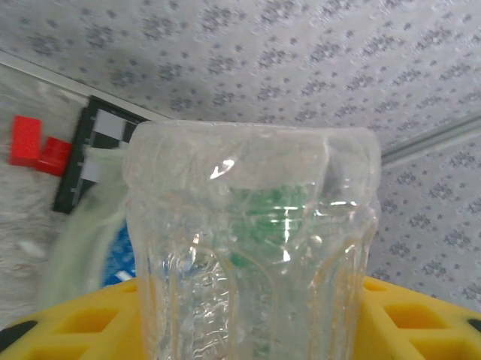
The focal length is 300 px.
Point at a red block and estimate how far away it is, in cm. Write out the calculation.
Location: (27, 127)
Edges: (23, 166), (27, 118)
Apparent size = √((27 - 23)² + (166 - 118)²) = 48 px
Real size ≈ 6.5 cm
Depth = focal length · real size / apparent size = 300 · 6.5 / 48 = 40.6 cm
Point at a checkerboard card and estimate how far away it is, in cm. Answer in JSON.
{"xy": [106, 127], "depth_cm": 45.2}
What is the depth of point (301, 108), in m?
0.621
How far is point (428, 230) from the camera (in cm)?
70.5
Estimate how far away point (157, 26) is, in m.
0.424
